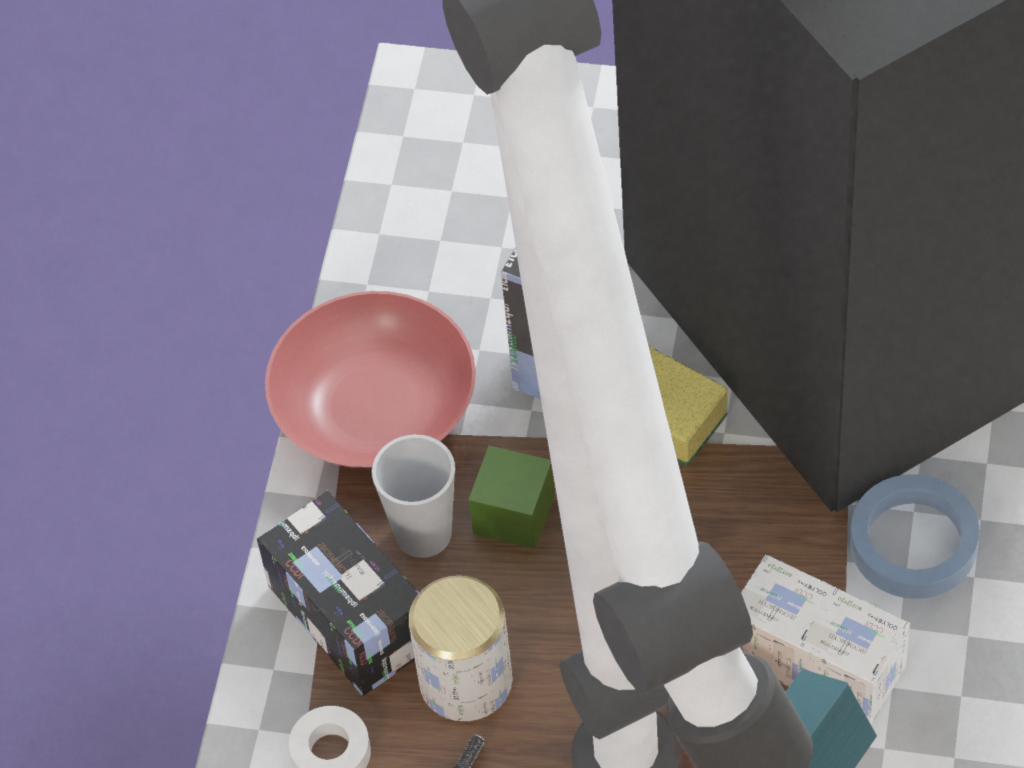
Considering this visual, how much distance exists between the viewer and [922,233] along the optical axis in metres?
2.338

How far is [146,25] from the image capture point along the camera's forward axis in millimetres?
3870

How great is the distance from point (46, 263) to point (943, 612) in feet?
4.834

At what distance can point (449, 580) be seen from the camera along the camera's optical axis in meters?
2.460

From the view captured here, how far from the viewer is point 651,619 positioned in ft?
5.923

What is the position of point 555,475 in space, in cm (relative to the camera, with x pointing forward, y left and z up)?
(215.6, -2.9, -6.2)

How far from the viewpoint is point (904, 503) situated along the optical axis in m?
2.603

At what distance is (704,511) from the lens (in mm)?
2609

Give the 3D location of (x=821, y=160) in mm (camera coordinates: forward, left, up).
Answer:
(2252, -219, 158)

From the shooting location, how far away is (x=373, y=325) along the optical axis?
2.705 meters

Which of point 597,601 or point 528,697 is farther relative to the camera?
point 528,697

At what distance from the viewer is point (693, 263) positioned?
2.600 m

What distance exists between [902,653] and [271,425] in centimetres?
121.2

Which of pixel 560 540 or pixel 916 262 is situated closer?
pixel 916 262

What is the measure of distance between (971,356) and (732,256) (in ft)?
0.683

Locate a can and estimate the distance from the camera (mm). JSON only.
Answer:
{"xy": [461, 648], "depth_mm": 2426}

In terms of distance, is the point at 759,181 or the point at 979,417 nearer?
the point at 759,181

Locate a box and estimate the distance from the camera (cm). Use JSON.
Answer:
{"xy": [824, 633], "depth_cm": 245.7}

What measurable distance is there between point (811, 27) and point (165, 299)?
5.266ft
